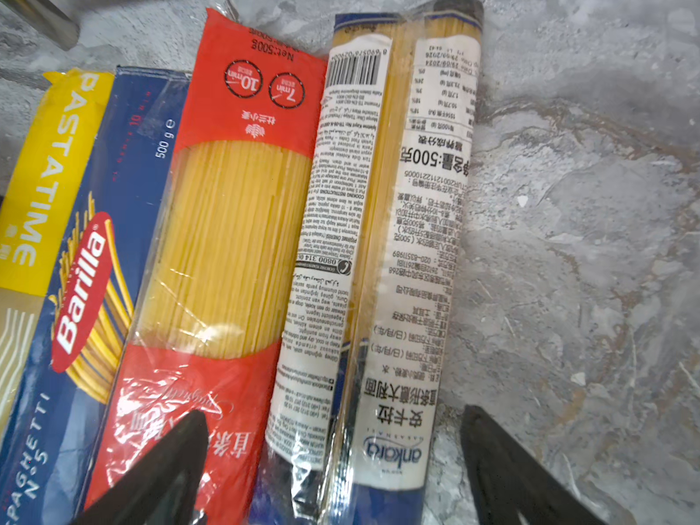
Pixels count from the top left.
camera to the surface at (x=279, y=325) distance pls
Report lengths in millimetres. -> 156 mm
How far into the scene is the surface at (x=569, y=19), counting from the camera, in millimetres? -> 175 mm
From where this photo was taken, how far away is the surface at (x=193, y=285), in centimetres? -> 15.1 cm
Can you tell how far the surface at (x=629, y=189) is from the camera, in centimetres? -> 15.8 cm
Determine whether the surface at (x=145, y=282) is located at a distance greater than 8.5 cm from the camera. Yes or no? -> yes
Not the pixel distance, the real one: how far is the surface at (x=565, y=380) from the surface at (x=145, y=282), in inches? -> 8.6 in
